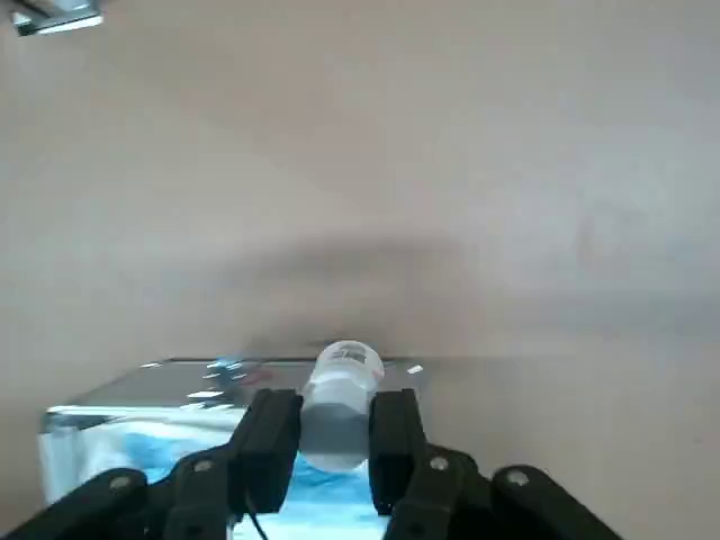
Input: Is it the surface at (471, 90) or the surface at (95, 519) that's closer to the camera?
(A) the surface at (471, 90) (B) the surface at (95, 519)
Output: (B)
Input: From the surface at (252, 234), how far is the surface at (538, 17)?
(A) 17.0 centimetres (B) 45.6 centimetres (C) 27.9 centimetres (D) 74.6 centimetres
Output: (C)
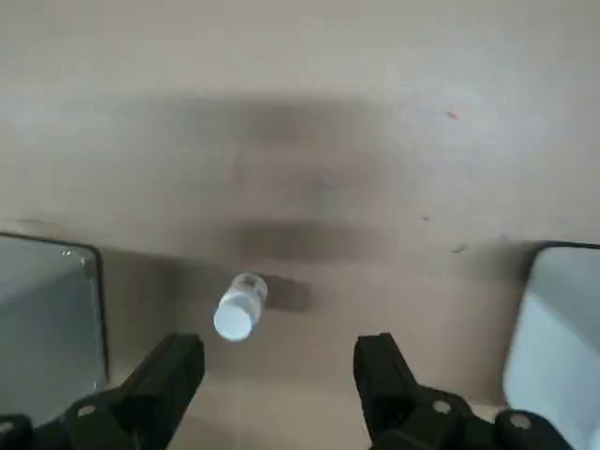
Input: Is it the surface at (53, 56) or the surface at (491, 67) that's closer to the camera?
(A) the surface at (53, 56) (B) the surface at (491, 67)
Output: (B)
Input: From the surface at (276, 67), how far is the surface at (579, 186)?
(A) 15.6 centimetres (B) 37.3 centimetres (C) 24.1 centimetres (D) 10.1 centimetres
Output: (C)
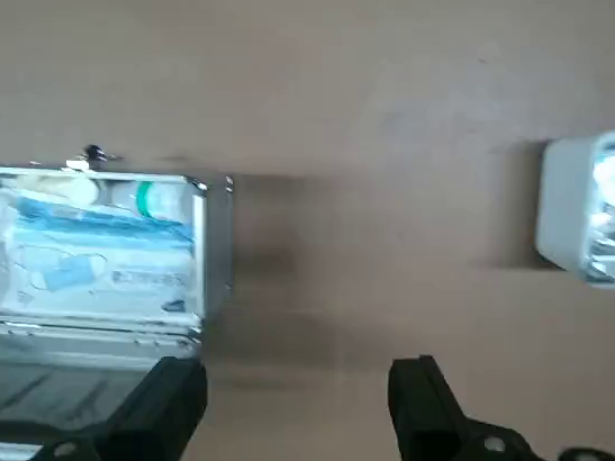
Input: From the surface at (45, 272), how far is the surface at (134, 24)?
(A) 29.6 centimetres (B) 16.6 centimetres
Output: (A)
